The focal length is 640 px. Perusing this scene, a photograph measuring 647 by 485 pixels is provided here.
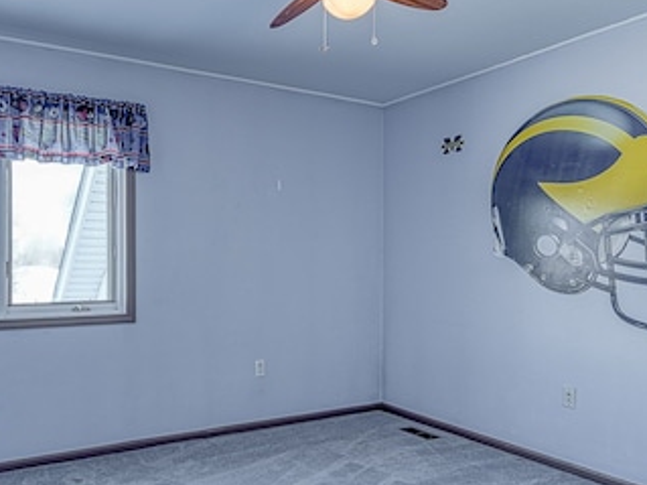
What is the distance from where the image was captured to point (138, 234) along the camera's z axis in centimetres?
388

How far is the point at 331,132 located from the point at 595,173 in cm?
187

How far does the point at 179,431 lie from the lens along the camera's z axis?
4.04m

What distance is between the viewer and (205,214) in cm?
417

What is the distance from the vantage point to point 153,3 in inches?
120

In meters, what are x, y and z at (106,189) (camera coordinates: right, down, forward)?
(-1.35, -0.32, 3.86)

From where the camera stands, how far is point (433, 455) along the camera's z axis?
3934mm

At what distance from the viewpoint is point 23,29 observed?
3322 millimetres

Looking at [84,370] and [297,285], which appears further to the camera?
[297,285]

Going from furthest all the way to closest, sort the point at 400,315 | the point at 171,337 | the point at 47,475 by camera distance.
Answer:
the point at 400,315, the point at 171,337, the point at 47,475

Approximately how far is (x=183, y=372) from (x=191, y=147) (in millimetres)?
1457

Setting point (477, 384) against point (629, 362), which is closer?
point (629, 362)

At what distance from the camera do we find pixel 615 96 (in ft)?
11.7

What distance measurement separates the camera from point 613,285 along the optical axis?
11.7 ft

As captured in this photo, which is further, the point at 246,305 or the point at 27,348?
the point at 246,305

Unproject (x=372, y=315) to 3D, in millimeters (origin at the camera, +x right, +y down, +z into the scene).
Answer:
(353, 567, 5017)

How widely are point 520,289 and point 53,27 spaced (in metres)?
3.06

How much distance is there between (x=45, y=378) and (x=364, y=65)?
2694 mm

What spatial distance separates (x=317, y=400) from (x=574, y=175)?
2.30 m

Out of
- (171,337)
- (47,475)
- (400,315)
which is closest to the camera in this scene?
(47,475)

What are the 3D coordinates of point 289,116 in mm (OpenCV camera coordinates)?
(-262, -886, 4587)

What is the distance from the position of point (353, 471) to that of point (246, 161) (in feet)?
6.90

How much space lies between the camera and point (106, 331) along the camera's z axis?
3.77 meters
